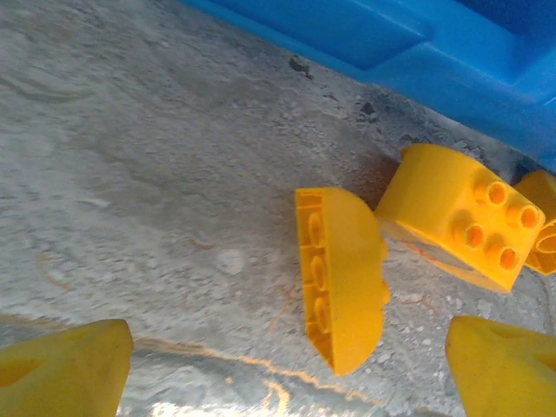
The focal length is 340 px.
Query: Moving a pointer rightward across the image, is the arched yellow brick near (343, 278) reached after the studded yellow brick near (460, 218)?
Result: no
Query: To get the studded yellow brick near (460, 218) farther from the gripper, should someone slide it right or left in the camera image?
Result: right
